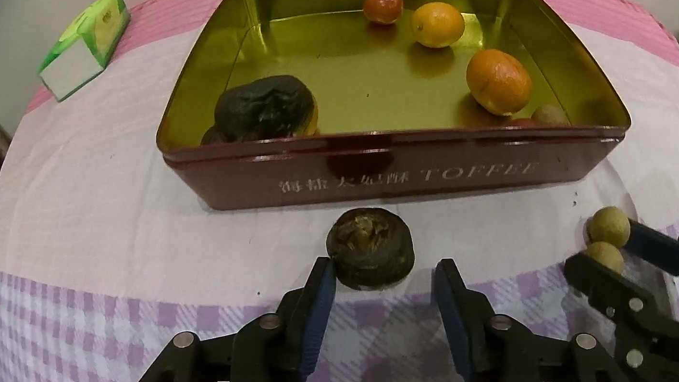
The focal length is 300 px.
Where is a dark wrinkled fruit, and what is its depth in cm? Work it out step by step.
Location: (370, 255)
Opposite edges: (329, 255), (412, 241)
Size in pixels = sqrt((412 - 329)**2 + (255 - 241)**2) = 84 px
Physical size ~ 3.4 cm
Distance = focal length * physical size / size in pixels = 300 * 3.4 / 84 = 12.1 cm
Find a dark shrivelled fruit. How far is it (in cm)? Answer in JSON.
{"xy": [265, 108], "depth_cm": 8.9}
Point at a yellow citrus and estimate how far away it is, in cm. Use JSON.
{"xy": [438, 24], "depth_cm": 17.4}
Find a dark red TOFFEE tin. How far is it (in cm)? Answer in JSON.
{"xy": [406, 178], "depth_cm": 12.7}
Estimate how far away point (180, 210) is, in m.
0.134
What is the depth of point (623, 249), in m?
0.130
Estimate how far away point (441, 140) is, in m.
0.104
